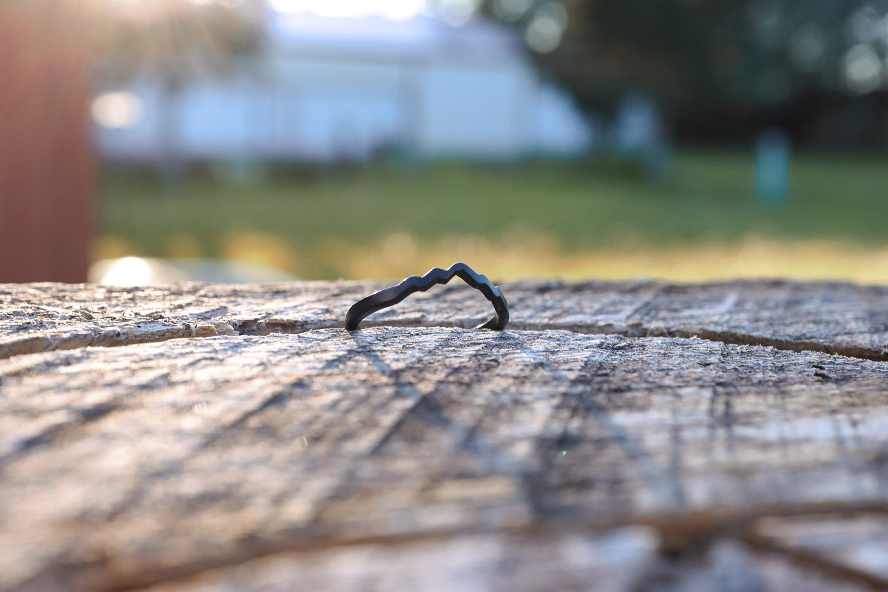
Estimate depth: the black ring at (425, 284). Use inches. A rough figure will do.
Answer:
It's 6 inches away.
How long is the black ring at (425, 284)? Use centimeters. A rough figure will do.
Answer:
Looks like 2 centimeters.
